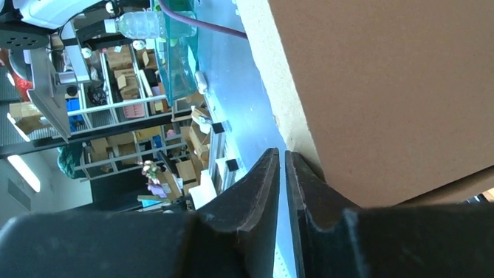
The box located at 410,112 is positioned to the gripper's right.
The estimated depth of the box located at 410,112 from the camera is 13.9 centimeters.
